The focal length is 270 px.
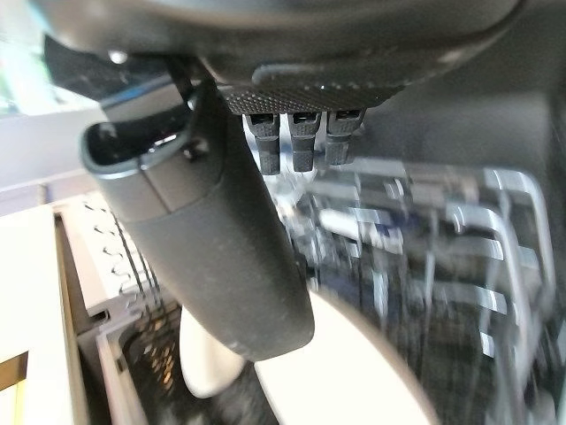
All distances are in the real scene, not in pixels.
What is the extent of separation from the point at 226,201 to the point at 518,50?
0.15 meters

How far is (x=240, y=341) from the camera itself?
0.09m

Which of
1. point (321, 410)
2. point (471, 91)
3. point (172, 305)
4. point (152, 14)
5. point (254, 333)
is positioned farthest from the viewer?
point (172, 305)

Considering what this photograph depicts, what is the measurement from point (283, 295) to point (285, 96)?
0.199ft

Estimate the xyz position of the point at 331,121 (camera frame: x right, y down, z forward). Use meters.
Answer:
(0.022, -0.045, 0.121)

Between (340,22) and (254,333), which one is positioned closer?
(340,22)

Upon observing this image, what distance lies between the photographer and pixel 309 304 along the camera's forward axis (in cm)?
10.3

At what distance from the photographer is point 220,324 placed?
8.5cm

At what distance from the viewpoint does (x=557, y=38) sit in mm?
110

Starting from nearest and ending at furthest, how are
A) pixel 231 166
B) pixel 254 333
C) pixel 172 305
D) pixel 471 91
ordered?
pixel 231 166 → pixel 254 333 → pixel 471 91 → pixel 172 305

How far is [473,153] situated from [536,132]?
3.0 cm

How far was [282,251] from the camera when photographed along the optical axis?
0.08 metres

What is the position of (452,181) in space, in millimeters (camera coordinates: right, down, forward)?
(115, -27, 181)

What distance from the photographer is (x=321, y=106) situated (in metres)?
0.09

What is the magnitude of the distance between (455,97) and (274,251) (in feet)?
0.47

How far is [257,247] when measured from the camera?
0.07m

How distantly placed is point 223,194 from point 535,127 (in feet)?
0.58

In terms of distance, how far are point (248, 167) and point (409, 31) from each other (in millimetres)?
42

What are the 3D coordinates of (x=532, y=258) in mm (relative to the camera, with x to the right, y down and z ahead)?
(173, 26, 185)

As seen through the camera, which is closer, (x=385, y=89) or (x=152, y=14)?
(x=152, y=14)

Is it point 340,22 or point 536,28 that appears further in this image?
point 536,28

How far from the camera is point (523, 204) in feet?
0.56

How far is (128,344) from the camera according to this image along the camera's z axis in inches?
18.26
